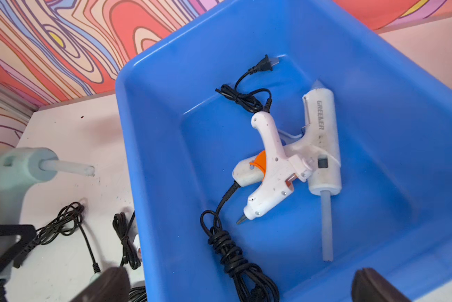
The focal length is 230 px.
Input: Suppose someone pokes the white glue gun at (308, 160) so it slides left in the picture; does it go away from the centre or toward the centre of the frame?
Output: toward the centre
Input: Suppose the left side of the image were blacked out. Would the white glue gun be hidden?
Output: no
